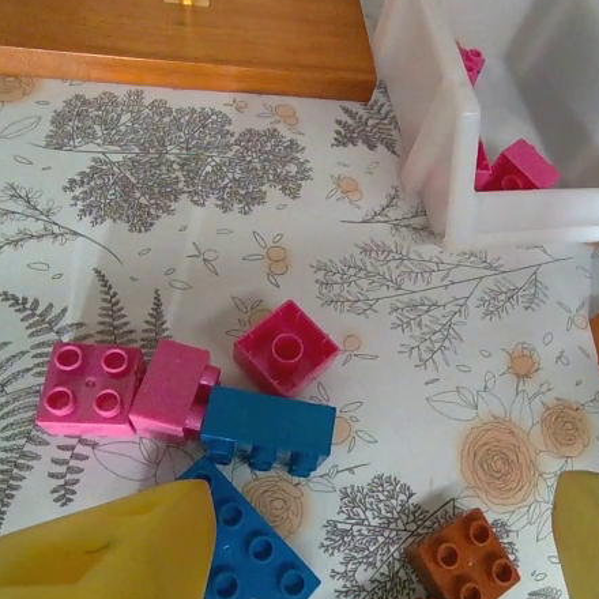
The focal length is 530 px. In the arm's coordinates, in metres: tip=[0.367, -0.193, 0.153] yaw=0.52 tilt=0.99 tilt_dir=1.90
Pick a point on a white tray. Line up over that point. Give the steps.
White tray: pixel (546, 217)
Going straight down, the gripper lands at: (298, 554)
Gap right in the image ≈ 0.114 m
Gap up in the image ≈ 0.156 m
Image right, in the arm's axes = (cos(yaw), sin(yaw)) = (cos(0.52), sin(0.52)) = (0.868, 0.497)
Image up, in the arm's axes = (-sin(yaw), cos(yaw)) = (-0.497, 0.868)
Move = gap right × image right + gap up × image up = 0.114 × (0.868, 0.497) + 0.156 × (-0.497, 0.868) = (0.021, 0.192) m
Target = tip + move = (0.367, -0.193) + (0.021, 0.192) = (0.388, -0.001) m
Length of the move = √(0.021² + 0.192²) = 0.193 m
Lined up already (within 0.02 m)? 0.193 ≥ 0.02, so no
